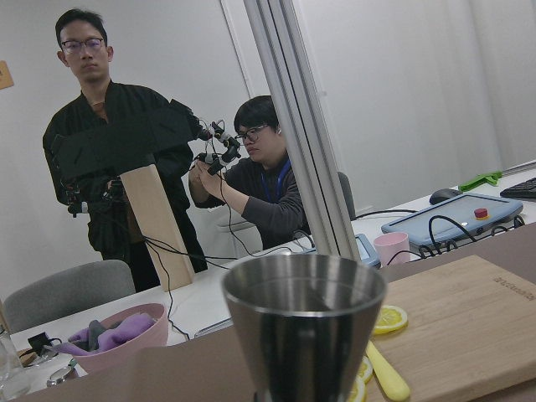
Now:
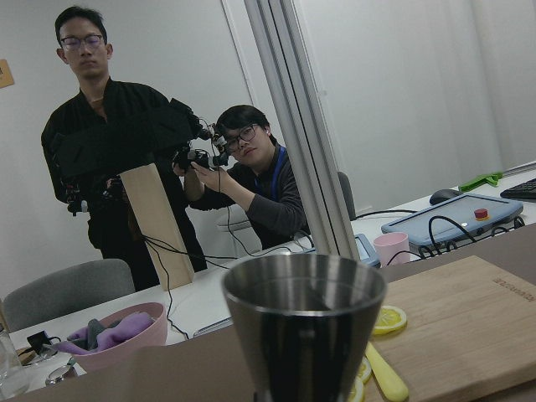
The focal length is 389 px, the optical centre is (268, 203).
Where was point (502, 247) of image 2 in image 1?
[502, 246]
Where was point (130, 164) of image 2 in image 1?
[130, 165]
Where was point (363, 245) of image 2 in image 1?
[364, 245]
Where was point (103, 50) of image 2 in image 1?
[104, 53]
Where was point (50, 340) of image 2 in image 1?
[51, 341]
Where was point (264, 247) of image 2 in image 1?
[265, 247]
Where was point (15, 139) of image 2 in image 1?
[15, 140]
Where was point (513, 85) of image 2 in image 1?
[513, 85]
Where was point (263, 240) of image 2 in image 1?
[264, 240]
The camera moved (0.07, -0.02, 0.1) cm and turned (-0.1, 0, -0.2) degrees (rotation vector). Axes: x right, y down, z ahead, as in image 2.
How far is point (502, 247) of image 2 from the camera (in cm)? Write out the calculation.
Match in image 1: (502, 246)
Lens distortion: small
With the camera's turn undone = (502, 246) rotated by (0.1, 0, 0.2) degrees = (502, 246)
Parallax in y = 246 - 247 = -1 px, too small to triangulate
Depth by eye: about 61.6 cm
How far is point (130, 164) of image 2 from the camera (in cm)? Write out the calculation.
Match in image 1: (130, 165)
Lens distortion: small
With the camera's turn undone = (130, 165) rotated by (0.1, 0, 0.2) degrees = (130, 164)
Parallax in x = 130 - 130 = 0 px, too small to triangulate
Depth by eye: about 116.4 cm
